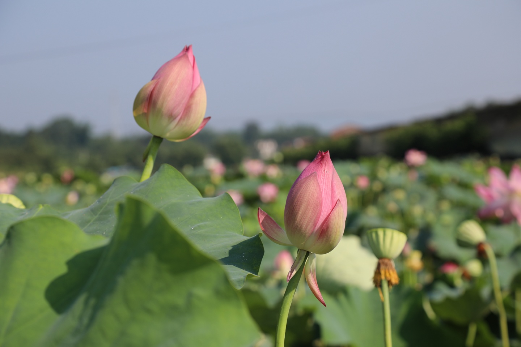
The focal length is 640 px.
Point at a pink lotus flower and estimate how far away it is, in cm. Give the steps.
Location: (311, 217)
Edge pixels: (288, 280), (325, 152)
Apparent size = √((325 - 288)² + (280 - 152)²) = 133 px
Actual size ≈ 12.1 cm
Distance from the camera = focal length × actual size / apparent size = 640 × 12.1 / 133 = 58.2 cm
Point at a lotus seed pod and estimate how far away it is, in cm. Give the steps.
Location: (386, 242)
Edge pixels: (367, 238), (404, 245)
Apparent size = √((404 - 367)² + (245 - 238)²) = 38 px
Actual size ≈ 4.1 cm
Distance from the camera = focal length × actual size / apparent size = 640 × 4.1 / 38 = 69.1 cm
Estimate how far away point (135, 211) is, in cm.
50.0
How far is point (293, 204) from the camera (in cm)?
58.4
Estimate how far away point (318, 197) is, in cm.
58.0
